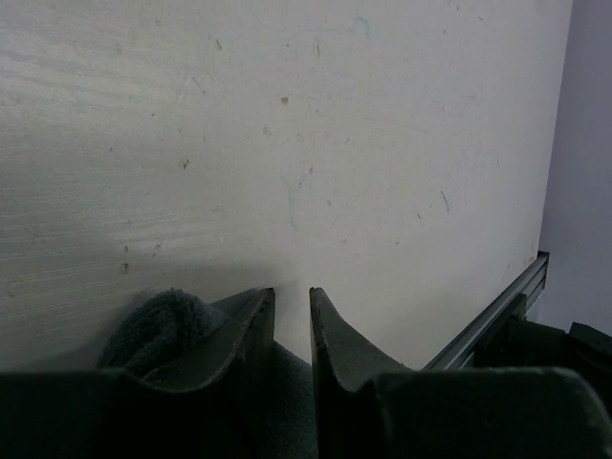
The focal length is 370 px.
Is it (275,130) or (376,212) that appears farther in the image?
(376,212)

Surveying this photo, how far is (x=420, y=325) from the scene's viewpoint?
0.924 feet

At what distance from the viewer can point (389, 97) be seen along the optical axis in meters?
0.201

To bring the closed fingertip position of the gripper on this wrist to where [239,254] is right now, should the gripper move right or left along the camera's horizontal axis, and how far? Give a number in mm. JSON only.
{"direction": "left", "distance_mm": 19}

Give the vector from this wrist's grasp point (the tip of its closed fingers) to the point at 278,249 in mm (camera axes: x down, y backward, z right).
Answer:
(-18, -5, -6)

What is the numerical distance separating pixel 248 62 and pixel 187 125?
1.31 inches

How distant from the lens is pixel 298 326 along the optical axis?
0.171 metres

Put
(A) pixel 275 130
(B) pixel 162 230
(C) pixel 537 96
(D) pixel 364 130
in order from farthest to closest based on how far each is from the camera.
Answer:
(C) pixel 537 96 > (D) pixel 364 130 > (A) pixel 275 130 > (B) pixel 162 230

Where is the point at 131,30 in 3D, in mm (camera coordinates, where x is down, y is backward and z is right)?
(-54, -99, -49)

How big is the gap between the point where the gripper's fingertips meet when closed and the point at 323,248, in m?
0.036

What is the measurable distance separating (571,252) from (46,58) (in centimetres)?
78.4

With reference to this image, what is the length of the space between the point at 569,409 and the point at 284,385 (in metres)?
0.110

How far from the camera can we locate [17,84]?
0.272 ft

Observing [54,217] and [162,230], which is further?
[162,230]

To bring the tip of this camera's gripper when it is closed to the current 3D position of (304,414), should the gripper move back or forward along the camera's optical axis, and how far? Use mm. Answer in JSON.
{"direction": "back", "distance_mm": 22}

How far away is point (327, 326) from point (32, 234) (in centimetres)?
7.7

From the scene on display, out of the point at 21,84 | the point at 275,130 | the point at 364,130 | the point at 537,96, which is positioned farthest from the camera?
the point at 537,96

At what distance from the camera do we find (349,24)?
16.7 centimetres

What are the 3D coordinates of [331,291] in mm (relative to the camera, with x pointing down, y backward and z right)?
(29, -186, 9)

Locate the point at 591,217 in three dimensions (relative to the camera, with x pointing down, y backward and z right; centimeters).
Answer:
(-2.6, -63.0, 47.8)

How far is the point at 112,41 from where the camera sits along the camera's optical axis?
0.096 metres

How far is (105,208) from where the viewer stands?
3.96 inches

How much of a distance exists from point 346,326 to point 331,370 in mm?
30

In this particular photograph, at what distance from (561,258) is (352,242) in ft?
2.129

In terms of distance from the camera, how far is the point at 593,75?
1.941 feet

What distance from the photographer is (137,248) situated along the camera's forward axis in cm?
10.9
